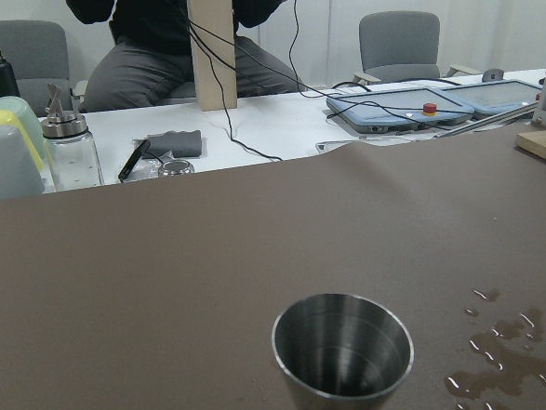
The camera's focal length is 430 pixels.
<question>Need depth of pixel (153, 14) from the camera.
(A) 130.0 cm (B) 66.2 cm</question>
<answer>(A) 130.0 cm</answer>
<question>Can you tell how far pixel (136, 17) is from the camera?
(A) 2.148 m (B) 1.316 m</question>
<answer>(B) 1.316 m</answer>
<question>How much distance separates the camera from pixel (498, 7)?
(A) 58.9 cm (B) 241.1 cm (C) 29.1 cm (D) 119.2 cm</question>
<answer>(B) 241.1 cm</answer>
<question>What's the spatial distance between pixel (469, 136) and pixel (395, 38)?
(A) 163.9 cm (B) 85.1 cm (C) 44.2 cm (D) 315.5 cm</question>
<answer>(A) 163.9 cm</answer>
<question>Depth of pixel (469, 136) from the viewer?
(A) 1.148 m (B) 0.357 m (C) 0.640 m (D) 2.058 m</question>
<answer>(C) 0.640 m</answer>
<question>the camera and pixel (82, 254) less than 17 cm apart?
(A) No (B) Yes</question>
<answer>(A) No</answer>
